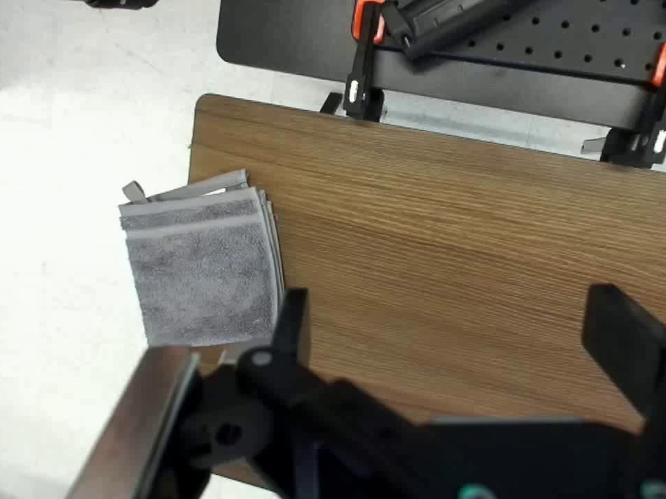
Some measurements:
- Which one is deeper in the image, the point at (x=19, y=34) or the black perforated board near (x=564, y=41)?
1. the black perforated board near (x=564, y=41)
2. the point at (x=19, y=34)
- 2
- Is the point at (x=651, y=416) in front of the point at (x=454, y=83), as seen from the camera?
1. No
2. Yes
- 2
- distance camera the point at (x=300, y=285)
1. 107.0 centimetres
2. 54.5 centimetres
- 2
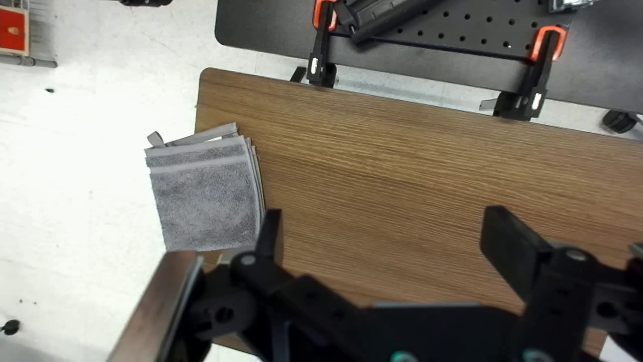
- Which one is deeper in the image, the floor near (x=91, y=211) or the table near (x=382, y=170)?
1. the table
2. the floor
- 2
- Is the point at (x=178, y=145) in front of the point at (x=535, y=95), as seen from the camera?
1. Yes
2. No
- 2
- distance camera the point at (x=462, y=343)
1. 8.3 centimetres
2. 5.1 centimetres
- 1
